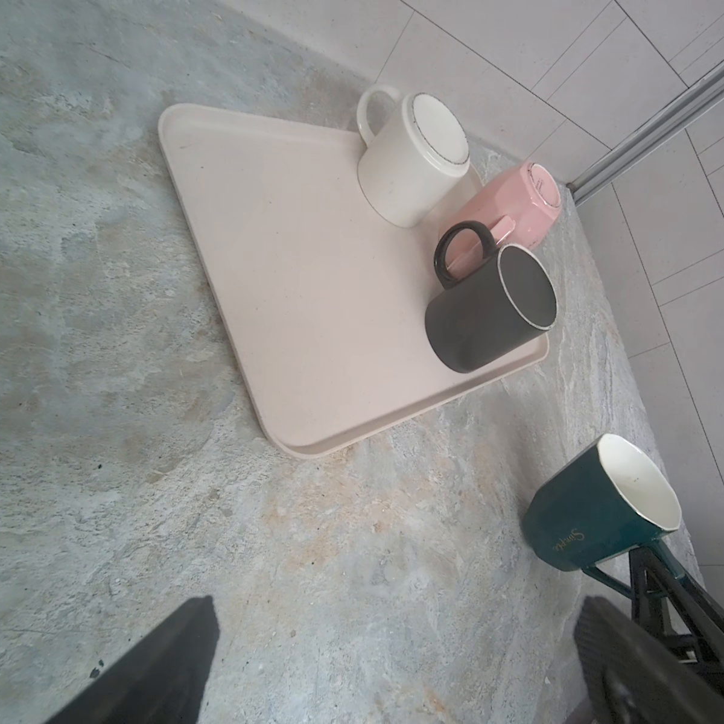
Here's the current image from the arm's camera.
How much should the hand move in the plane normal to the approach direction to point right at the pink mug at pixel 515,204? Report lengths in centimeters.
right: 10.9; up: 5.4

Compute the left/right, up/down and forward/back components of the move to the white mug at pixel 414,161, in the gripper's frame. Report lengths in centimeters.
right: 1.3; up: 8.8; forward: 34.0

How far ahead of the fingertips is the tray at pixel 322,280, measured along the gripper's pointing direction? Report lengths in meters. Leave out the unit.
0.278

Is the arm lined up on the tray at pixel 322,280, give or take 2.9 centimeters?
no

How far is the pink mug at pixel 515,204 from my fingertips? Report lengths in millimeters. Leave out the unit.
368

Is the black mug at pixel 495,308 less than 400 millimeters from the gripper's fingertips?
yes

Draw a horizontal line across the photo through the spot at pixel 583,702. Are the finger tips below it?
no

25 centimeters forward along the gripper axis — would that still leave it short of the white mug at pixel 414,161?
yes

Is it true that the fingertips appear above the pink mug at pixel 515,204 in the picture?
no

